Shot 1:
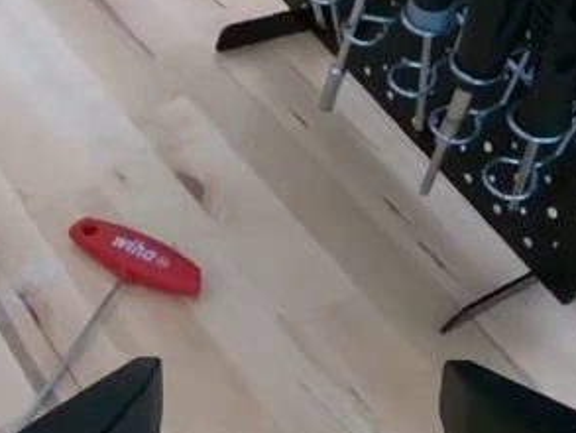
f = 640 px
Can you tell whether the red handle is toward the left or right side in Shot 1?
left
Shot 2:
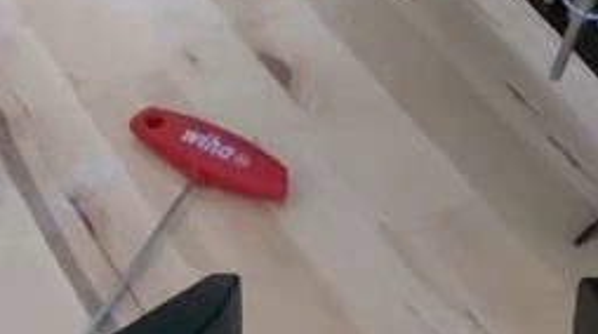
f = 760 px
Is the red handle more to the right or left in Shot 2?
left
